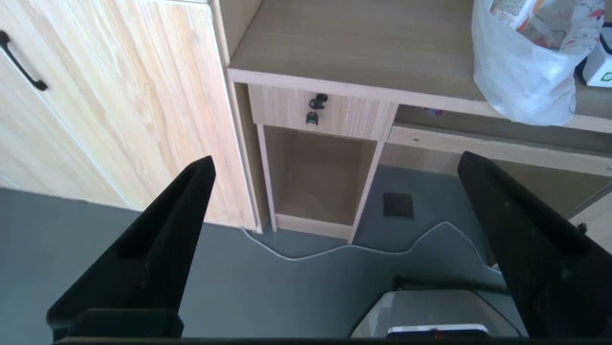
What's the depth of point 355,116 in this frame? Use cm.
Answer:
Approx. 62.6 cm
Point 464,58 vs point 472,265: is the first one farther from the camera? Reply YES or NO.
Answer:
NO
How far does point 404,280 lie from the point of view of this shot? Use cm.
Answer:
Approx. 106.3 cm
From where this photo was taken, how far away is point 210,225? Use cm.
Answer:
Approx. 117.8 cm
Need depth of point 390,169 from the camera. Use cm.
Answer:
Approx. 133.6 cm
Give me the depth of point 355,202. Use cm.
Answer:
Approx. 108.4 cm
